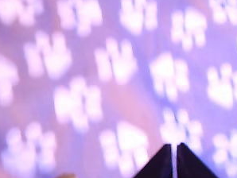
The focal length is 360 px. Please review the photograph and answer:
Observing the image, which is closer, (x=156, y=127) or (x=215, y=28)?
(x=156, y=127)

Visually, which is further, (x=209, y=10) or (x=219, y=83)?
(x=209, y=10)

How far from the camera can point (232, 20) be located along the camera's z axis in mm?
282

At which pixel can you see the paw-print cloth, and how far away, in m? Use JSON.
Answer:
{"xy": [236, 40], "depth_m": 0.276}

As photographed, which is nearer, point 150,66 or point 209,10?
point 150,66

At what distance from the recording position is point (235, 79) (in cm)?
26.5

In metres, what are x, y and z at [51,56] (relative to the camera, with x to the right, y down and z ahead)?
(-0.047, -0.023, 0.257)

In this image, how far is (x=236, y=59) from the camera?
270 mm

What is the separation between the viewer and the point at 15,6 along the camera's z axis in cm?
26.7

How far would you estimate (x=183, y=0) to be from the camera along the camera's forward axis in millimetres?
284

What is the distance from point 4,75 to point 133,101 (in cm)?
8.7

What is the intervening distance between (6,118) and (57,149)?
0.038m

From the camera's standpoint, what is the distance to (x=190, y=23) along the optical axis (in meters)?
0.277

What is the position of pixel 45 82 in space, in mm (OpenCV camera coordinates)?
(-49, -5, 251)

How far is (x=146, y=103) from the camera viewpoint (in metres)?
0.252

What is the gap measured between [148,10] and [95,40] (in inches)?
1.96

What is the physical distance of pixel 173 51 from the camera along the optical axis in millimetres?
268

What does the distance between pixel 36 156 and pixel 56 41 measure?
0.081 meters
